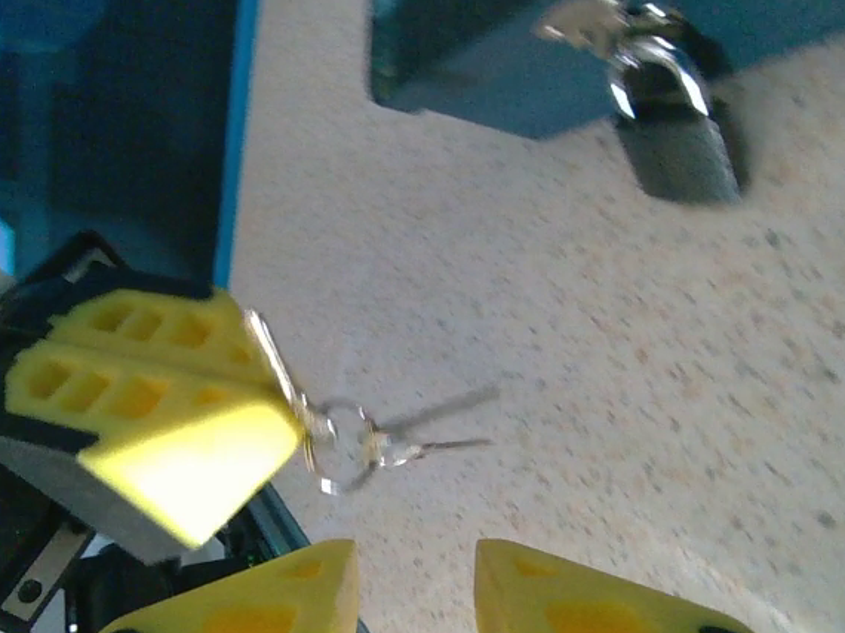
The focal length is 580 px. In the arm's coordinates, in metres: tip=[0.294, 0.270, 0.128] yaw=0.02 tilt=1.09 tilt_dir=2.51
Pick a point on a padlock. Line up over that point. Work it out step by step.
Padlock: at (679, 140)
Where the gripper would land: (776, 504)
Offset right in the image ~ -0.004 m
Offset up in the image ~ 0.097 m
Image right, in the arm's axes = (cos(yaw), sin(yaw)) = (cos(0.02), sin(0.02)) = (1.000, 0.020)
Image up, in the arm's axes = (-sin(yaw), cos(yaw)) = (-0.020, 1.000)
Move = offset right * image right + offset up * image up = -0.004 * (1.000, 0.020) + 0.097 * (-0.020, 1.000) = (-0.006, 0.097) m
Target = tip + move = (0.294, 0.270) + (-0.006, 0.097) = (0.288, 0.367) m
Length of the move = sqrt((-0.006)**2 + 0.097**2) = 0.097 m
Lined up to begin with (within 0.02 m)? 0.097 >= 0.02, so no
